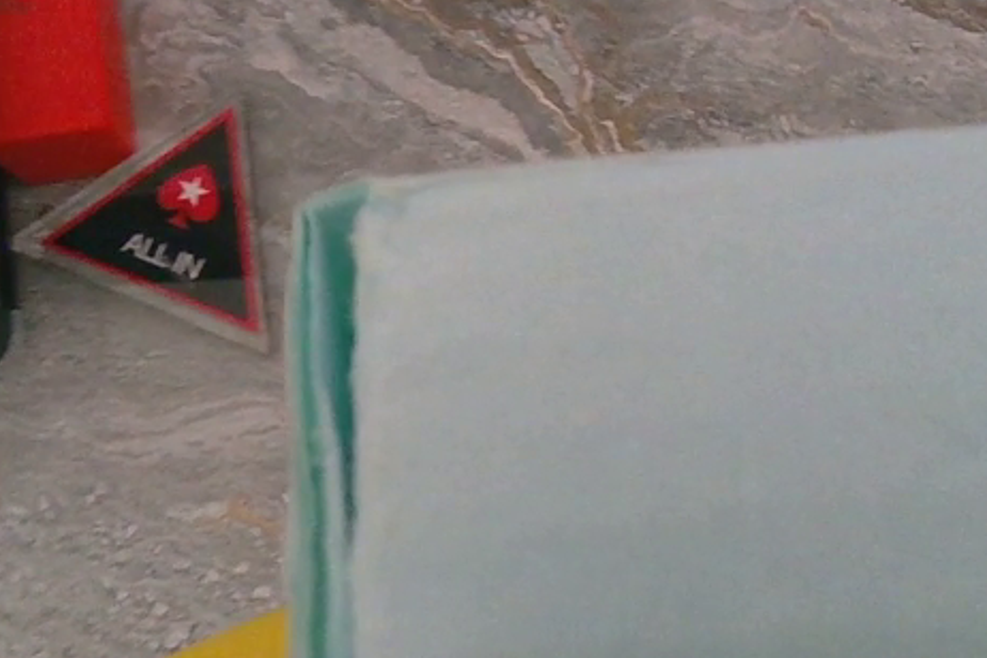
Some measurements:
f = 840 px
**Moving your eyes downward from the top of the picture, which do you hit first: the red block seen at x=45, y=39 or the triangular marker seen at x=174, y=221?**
The red block

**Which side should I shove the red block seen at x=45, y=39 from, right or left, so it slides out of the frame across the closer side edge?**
Right

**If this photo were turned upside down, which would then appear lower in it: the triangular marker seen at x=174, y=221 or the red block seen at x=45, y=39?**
The red block

